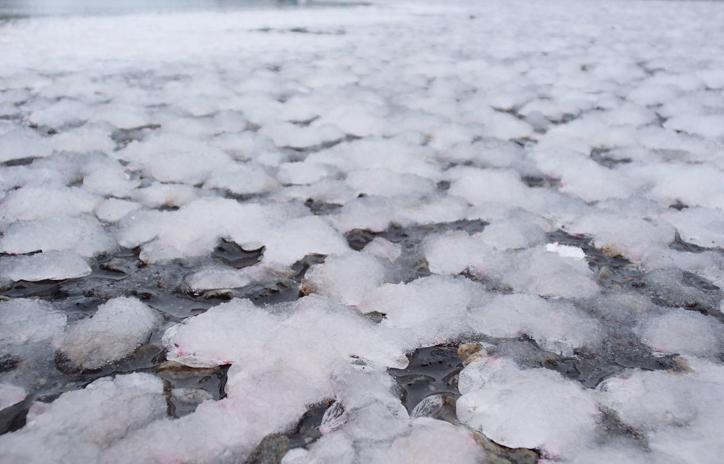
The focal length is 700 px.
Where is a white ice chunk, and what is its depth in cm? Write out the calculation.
Position in the image: (532, 402)
Opposite edges: (465, 392), (596, 425)
Size in the image = √((596 − 465)² + (425 − 392)²) = 135 px
Real size ≈ 7.0 cm
Depth = focal length × real size / size in the image = 700 × 7.0 / 135 = 36.3 cm
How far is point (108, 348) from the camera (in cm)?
40.1
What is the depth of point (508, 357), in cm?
39.8
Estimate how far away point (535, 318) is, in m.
0.43
